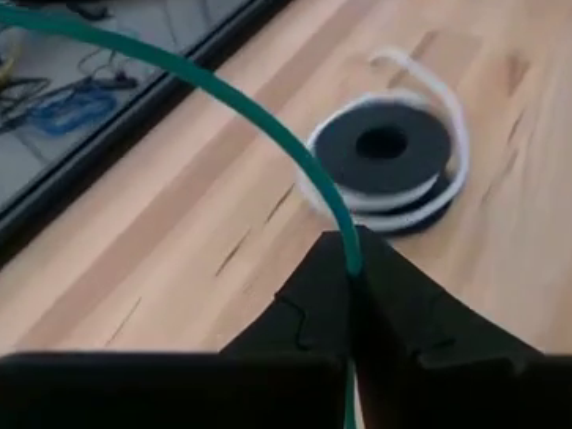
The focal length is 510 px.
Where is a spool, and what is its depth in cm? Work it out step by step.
Position in the image: (382, 149)
Opposite edges: (344, 107), (455, 196)
Apparent size = sqrt((455 - 344)^2 + (196 - 107)^2) = 142 px
Real size ≈ 7.3 cm
Distance from the camera = focal length * real size / apparent size = 510 * 7.3 / 142 = 26.2 cm
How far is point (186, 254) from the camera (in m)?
0.270
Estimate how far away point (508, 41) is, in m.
0.345
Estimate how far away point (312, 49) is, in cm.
39.1
